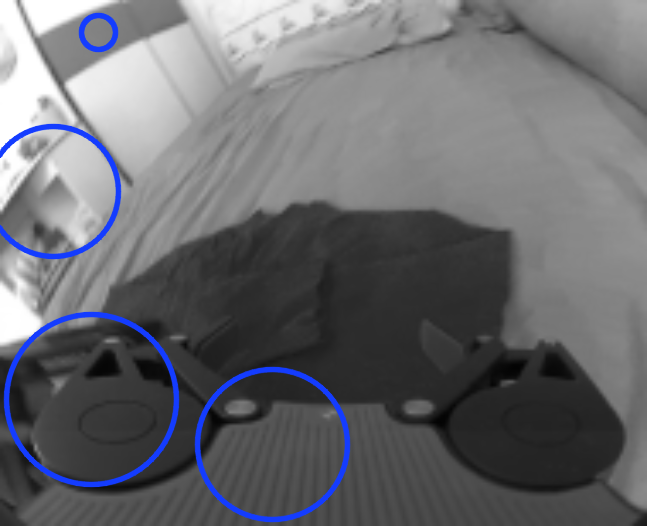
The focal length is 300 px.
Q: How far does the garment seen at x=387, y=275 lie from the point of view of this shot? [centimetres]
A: 21.5
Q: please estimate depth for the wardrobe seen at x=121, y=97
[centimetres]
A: 82.9
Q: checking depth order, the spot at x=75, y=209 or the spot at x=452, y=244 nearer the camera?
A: spot at x=452, y=244
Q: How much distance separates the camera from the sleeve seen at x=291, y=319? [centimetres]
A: 21.9
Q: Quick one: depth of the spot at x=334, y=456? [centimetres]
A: 4.5
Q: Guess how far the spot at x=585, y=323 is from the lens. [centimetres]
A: 12.7
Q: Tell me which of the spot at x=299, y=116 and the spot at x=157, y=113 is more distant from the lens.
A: spot at x=157, y=113
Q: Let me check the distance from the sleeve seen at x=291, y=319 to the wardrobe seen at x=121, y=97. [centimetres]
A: 117.4
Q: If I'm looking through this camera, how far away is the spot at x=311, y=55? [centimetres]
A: 76.0
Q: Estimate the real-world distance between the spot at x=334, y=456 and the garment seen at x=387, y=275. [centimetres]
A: 17.7
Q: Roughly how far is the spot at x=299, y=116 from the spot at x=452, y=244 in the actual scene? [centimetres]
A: 48.4
